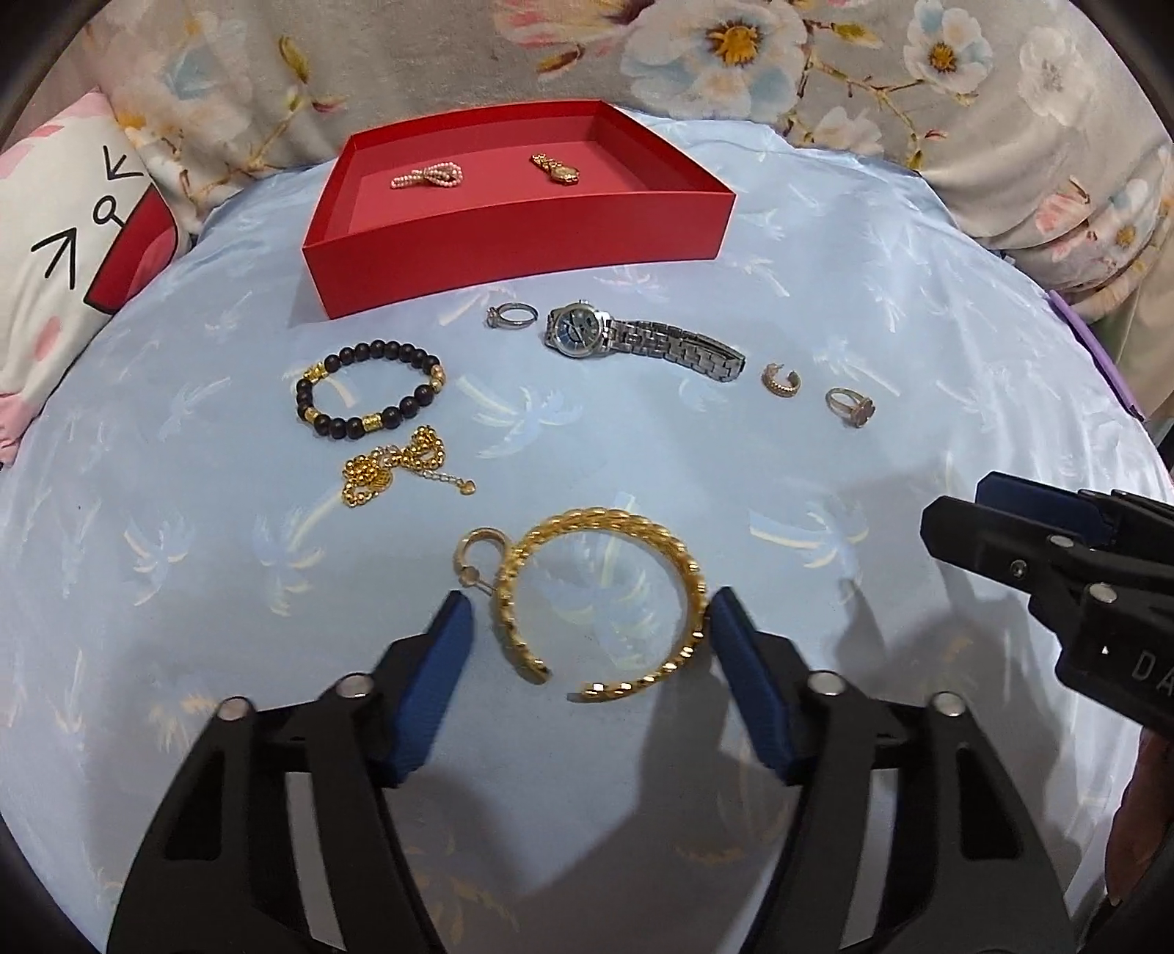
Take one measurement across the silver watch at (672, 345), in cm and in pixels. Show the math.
True size ≈ 8.8 cm
Opposite edges: (547, 325), (745, 357)
Size in pixels = √((745 − 547)² + (357 − 325)²) = 201 px
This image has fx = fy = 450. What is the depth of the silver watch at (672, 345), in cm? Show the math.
Distance = focal length × true size ÷ size in pixels = 450 × 8.8 ÷ 201 = 19.7 cm
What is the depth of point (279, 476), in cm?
14.8
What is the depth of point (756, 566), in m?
0.14
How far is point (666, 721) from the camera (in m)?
0.11
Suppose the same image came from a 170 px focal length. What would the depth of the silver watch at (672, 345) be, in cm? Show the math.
Distance = focal length × true size ÷ size in pixels = 170 × 8.8 ÷ 201 = 7.4 cm
